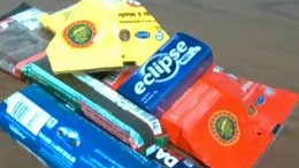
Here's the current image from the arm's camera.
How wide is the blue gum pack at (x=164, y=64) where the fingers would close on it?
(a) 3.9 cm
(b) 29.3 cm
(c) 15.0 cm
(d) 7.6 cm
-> a
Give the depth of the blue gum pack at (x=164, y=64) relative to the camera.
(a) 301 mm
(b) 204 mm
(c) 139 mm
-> a
